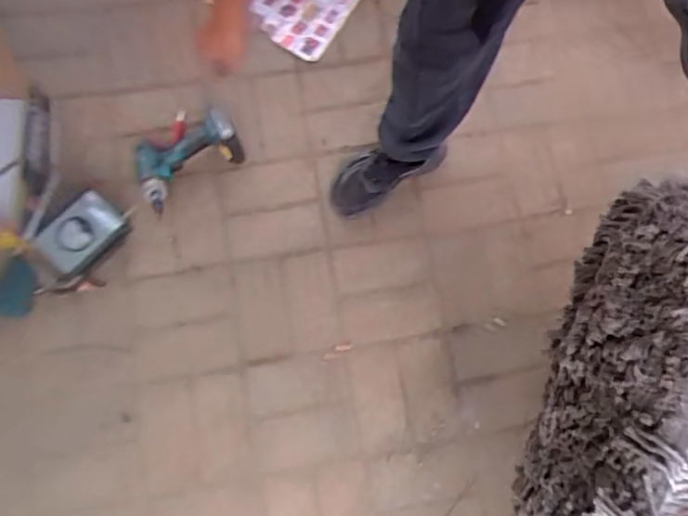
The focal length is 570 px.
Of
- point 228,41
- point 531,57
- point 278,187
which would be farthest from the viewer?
point 531,57

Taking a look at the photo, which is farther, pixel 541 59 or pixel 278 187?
pixel 541 59

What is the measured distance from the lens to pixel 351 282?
1065mm

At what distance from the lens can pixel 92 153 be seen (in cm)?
105.9

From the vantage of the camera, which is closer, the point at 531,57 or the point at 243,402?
the point at 243,402

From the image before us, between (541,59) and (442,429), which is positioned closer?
(442,429)

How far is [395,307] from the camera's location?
1.070 m

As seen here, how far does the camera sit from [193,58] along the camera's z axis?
1.193 m

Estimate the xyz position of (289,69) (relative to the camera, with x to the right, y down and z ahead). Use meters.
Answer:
(-0.113, -0.389, 1.171)

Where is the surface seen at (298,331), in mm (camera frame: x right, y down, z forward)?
(-86, 140, 1074)

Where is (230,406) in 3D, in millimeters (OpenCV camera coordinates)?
(-194, 256, 975)

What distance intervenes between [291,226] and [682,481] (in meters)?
0.760

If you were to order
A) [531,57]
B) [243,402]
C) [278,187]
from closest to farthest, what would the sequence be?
[243,402]
[278,187]
[531,57]

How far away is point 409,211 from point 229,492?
0.612 m

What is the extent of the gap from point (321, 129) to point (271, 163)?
0.431 ft

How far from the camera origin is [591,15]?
50.34 inches

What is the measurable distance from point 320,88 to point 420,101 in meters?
0.353

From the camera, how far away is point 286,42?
1.188 metres

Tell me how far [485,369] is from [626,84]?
708 millimetres

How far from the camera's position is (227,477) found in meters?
0.992

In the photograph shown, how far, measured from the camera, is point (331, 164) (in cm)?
114.9

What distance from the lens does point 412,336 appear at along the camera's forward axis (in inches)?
42.21

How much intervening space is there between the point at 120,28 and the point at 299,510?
1.052 m
